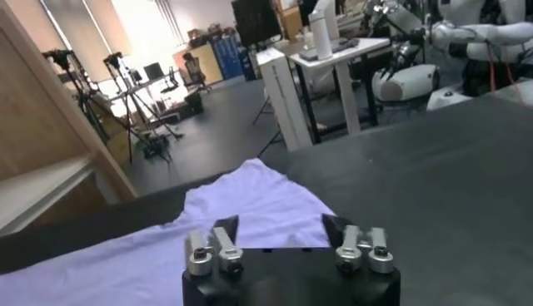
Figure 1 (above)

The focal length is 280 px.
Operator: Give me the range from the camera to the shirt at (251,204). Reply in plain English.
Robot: Relative to the camera, the shirt at (251,204) sits at a depth of 0.411m.
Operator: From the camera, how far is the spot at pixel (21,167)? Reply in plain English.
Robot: As far as I can tell, the spot at pixel (21,167) is 1.371m from the camera.
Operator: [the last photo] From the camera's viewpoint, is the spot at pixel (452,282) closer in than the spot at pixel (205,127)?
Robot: yes
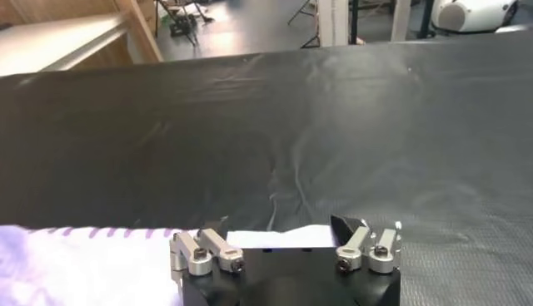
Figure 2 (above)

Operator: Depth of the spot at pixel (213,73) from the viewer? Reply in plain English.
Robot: From where the picture was taken, the spot at pixel (213,73) is about 0.509m away.
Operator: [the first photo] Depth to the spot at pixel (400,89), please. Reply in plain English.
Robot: From the lens, the spot at pixel (400,89) is about 2.397m away.
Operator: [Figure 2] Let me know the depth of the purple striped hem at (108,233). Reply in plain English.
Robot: From where the picture was taken, the purple striped hem at (108,233) is about 0.266m away.
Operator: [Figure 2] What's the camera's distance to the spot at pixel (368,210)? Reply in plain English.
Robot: Measured from the camera, the spot at pixel (368,210) is 0.247m away.
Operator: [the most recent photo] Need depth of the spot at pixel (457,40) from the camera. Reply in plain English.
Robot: The image puts the spot at pixel (457,40) at a depth of 0.449m.
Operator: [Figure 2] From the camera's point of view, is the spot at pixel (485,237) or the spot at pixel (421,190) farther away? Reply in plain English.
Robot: Comparing the spot at pixel (421,190) with the spot at pixel (485,237), the object at greater depth is the spot at pixel (421,190).
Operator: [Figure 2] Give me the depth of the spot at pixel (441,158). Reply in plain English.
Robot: The spot at pixel (441,158) appears at a camera distance of 0.277m.
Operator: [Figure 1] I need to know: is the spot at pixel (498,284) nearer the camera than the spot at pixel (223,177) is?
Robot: yes
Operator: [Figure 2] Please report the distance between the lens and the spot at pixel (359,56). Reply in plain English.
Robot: The estimated depth of the spot at pixel (359,56) from the camera is 0.464m.
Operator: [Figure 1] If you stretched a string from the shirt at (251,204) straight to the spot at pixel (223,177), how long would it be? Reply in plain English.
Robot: The direct distance between the shirt at (251,204) and the spot at pixel (223,177) works out to 0.117m.
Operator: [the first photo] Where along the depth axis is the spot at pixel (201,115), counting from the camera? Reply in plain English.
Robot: The range from the camera to the spot at pixel (201,115) is 4.834m.
